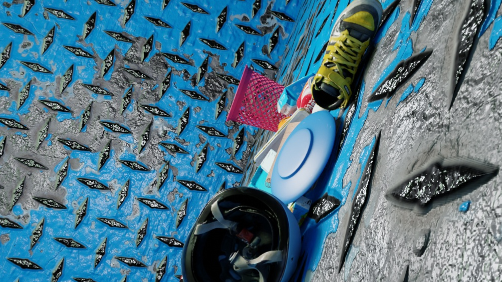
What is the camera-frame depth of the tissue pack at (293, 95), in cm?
132.5
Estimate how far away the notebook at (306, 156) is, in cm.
103.6
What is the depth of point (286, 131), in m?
1.226
